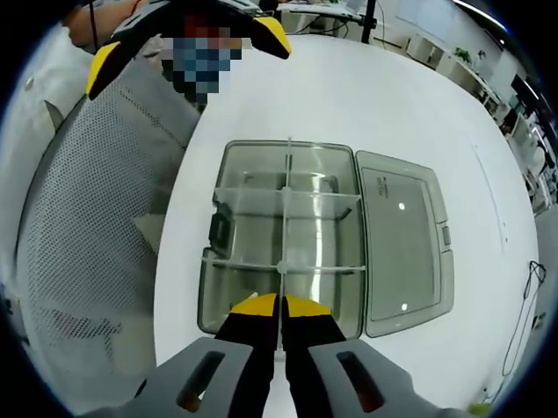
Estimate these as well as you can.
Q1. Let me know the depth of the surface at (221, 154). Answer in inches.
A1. 8.4 in

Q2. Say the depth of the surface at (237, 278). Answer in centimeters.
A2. 15.7 cm

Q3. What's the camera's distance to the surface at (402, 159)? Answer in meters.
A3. 0.205 m

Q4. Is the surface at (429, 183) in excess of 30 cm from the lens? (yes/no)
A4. no

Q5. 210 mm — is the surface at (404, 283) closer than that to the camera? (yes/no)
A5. yes

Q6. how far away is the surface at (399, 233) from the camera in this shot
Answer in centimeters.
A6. 14.6 cm

